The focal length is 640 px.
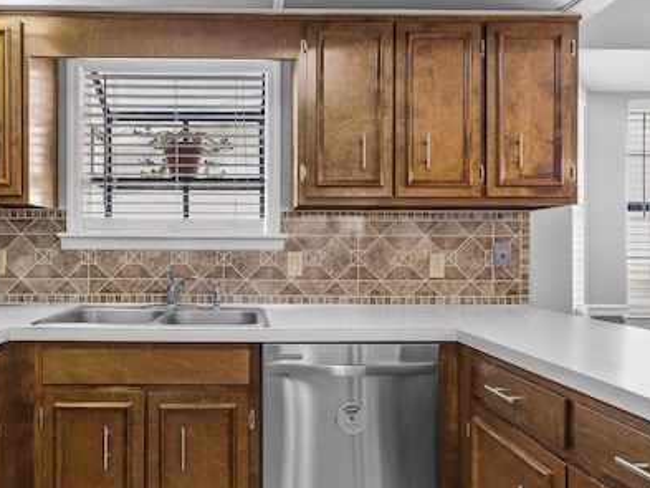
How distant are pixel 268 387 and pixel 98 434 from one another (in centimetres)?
60

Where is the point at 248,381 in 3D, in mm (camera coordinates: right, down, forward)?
(-262, 468, 2167)

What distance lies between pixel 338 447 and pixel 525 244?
1385mm

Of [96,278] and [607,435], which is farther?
[96,278]

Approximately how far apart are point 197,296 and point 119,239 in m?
0.43

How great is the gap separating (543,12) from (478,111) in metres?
0.46

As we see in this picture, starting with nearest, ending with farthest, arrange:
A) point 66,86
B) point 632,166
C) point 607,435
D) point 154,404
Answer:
point 607,435, point 154,404, point 66,86, point 632,166

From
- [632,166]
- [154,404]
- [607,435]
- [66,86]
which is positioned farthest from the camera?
[632,166]

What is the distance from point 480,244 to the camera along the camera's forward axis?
9.85 feet

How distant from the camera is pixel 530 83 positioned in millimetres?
2645

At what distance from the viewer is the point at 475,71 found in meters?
2.62

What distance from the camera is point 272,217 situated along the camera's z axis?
2.88m

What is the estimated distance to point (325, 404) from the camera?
7.18ft

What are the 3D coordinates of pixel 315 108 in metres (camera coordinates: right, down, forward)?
(-0.04, -0.53, 2.54)

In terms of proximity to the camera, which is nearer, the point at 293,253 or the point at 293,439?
the point at 293,439

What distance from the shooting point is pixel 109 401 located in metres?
2.10

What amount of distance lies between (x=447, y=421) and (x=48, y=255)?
5.88 feet

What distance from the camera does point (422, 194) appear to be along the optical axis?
260cm

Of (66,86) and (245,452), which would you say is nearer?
(245,452)

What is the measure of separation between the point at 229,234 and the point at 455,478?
135cm

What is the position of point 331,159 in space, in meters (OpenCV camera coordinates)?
(0.02, -0.33, 2.55)

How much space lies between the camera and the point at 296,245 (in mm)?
2877

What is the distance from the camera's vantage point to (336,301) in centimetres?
290
